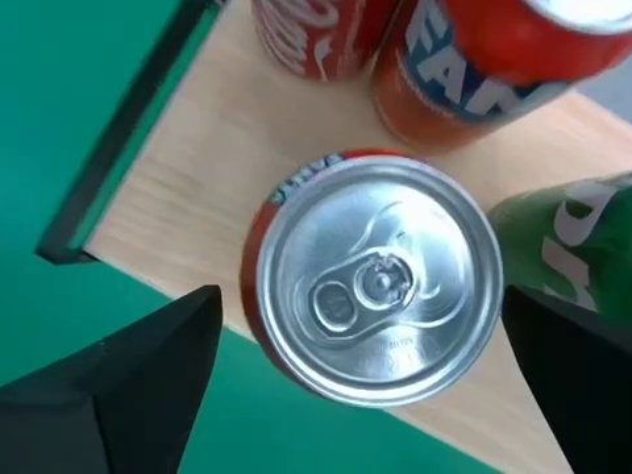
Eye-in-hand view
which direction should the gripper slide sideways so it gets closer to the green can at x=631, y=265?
Right.
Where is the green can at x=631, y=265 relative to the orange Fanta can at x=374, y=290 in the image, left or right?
Right.
